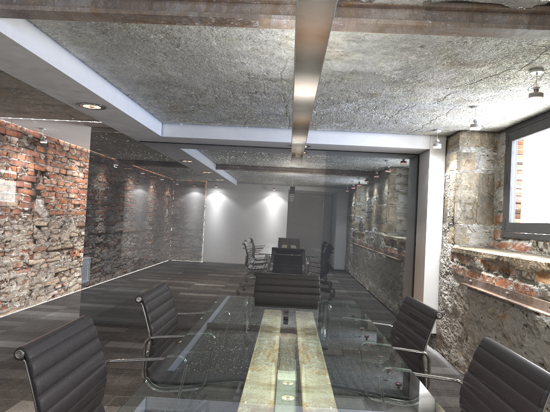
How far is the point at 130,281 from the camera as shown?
17.0 ft

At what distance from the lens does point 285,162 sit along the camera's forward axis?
5180 mm

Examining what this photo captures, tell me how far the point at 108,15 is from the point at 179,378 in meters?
1.49

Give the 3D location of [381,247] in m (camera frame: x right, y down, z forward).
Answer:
(1.14, 0.45, 5.10)

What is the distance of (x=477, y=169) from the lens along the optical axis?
4388 mm

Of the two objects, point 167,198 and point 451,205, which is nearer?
point 451,205

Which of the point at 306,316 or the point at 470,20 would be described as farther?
the point at 306,316

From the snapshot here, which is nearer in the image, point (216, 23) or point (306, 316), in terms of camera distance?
point (216, 23)

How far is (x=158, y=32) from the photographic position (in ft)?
7.89

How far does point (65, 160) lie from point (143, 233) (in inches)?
43.2

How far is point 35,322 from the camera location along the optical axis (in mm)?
4286

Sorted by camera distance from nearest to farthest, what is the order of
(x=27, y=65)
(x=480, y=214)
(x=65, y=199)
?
(x=27, y=65) → (x=480, y=214) → (x=65, y=199)

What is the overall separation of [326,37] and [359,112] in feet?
9.82

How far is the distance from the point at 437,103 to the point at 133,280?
11.7 ft

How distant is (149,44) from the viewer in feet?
8.45

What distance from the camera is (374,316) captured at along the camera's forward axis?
16.7 ft

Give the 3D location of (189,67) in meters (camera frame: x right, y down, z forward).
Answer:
(-0.53, -0.86, 2.96)

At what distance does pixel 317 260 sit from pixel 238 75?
261cm

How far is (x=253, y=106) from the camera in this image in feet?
12.8

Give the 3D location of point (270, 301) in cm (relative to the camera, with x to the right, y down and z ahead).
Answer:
(-3, 61, 304)

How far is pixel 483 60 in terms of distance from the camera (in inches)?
101

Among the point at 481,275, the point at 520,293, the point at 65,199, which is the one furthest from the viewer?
the point at 65,199

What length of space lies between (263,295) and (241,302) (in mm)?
530
